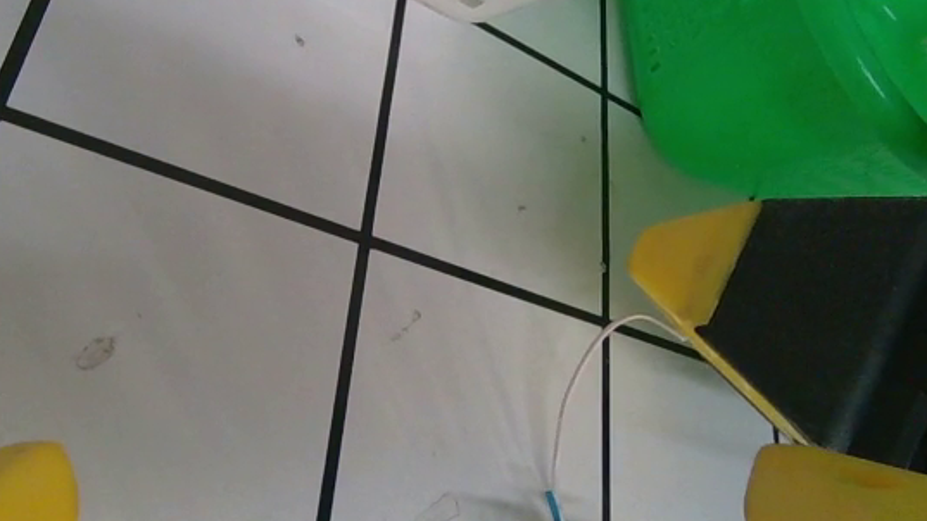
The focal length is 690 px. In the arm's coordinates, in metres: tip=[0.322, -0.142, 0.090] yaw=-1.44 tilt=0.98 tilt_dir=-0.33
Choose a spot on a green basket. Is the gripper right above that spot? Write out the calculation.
Green basket: pixel (803, 83)
Going straight down, the gripper lands at: (210, 487)
Error right in the picture ≈ 0.156 m
Error up in the picture ≈ 0.123 m
Picture right, in the arm's axes = (cos(yaw), sin(yaw)) = (cos(-1.44), sin(-1.44)) = (0.130, -0.991)
Picture up, in the arm's axes = (-sin(yaw), cos(yaw)) = (0.991, 0.130)
Move = error right × picture right + error up × picture up = 0.156 × (0.130, -0.991) + 0.123 × (0.991, 0.130) = (0.142, -0.139) m
Goal = tip + move = (0.322, -0.142) + (0.142, -0.139) = (0.464, -0.281) m
Length of the move = √(0.142² + (-0.139)²) = 0.199 m
Lined up (within 0.02 m)? 0.199 ≥ 0.02, so no
